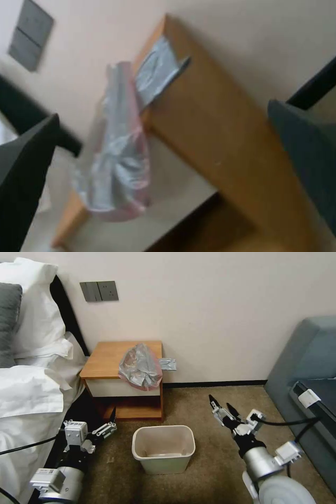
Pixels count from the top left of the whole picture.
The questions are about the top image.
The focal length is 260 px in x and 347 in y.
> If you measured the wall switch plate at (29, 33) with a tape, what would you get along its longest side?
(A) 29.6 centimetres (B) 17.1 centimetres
B
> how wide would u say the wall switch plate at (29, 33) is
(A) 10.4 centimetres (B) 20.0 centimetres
A
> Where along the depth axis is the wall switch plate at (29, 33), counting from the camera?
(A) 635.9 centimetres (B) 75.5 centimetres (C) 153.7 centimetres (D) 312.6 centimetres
B
